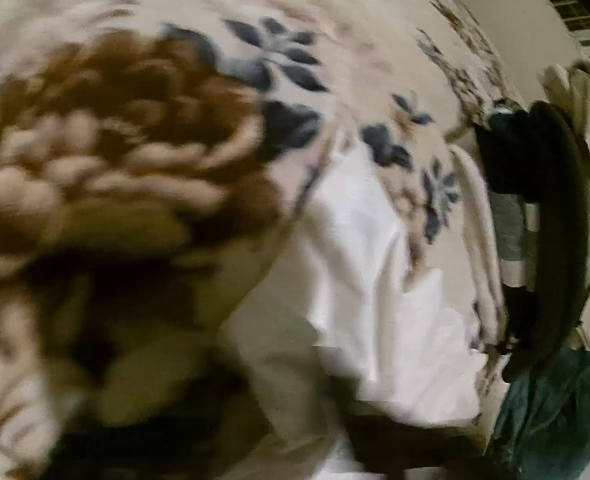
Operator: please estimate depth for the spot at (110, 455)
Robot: Depth: 58 millimeters.
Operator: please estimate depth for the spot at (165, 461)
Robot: Depth: 68 millimeters.
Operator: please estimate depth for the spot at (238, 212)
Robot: Depth: 92 millimeters.
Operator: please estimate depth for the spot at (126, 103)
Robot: Depth: 74 millimeters.
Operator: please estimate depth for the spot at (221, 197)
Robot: Depth: 89 millimeters.
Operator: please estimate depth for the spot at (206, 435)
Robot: Depth: 78 millimeters.
